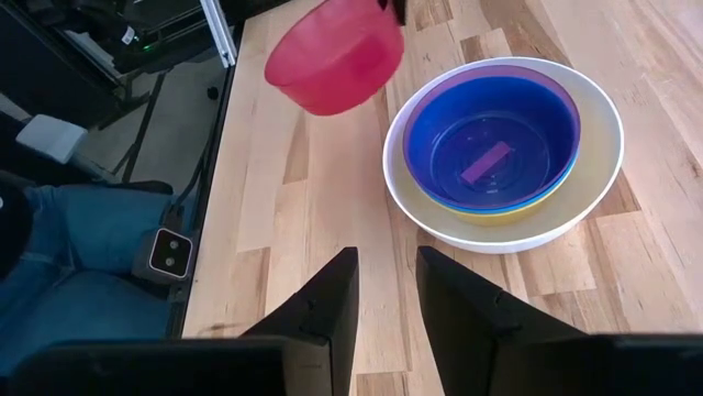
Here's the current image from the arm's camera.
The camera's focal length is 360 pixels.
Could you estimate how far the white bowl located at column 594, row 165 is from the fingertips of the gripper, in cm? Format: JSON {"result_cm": 18.1}
